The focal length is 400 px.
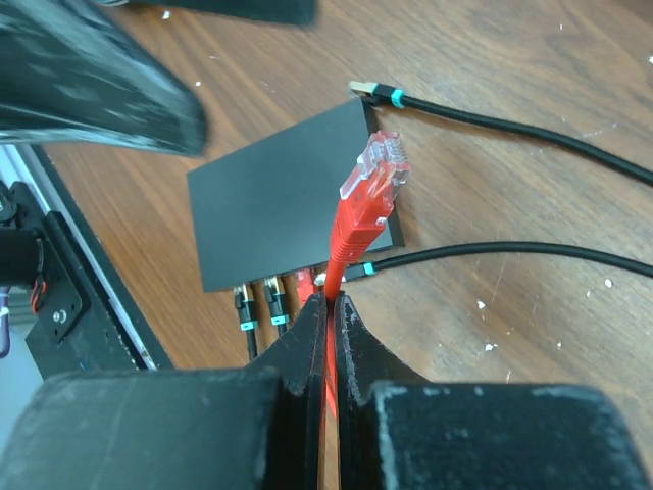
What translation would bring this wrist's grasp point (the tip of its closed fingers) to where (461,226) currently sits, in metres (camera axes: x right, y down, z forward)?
(0.081, -0.034, 0.102)

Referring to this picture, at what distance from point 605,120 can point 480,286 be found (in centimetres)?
11.4

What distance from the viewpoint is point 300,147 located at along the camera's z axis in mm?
278

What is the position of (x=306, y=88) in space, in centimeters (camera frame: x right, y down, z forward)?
(-2.2, -12.5, 30.7)

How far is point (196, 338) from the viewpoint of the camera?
1.146 feet

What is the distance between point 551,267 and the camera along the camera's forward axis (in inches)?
8.98

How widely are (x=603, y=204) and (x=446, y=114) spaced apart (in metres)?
0.10

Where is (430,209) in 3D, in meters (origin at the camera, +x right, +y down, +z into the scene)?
(0.062, -0.027, 0.261)

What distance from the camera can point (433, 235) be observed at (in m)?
0.26

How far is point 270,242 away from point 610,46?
0.23 meters

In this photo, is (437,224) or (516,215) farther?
(437,224)

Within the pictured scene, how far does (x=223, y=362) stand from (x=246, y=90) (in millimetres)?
228

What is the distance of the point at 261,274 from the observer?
28.9 cm

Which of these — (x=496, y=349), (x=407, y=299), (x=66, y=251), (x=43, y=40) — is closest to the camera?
(x=43, y=40)

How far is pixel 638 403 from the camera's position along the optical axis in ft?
0.68

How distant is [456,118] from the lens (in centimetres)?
25.2

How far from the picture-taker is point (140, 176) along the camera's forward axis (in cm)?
39.0

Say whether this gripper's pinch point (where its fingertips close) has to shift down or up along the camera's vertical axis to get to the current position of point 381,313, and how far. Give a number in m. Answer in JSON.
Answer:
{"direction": "down", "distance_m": 0.025}

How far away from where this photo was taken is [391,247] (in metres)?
0.25

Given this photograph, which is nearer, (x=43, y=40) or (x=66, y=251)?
(x=43, y=40)

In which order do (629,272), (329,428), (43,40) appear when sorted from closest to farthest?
(43,40), (629,272), (329,428)

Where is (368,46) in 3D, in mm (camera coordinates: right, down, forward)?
(24, -146, 284)

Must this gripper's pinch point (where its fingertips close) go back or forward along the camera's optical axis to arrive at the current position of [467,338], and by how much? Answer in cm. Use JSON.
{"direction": "forward", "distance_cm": 9.8}

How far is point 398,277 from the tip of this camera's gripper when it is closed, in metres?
0.13

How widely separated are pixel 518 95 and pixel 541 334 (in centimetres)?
14.2

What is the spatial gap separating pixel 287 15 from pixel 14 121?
0.233 ft

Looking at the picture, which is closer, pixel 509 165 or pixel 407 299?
pixel 509 165
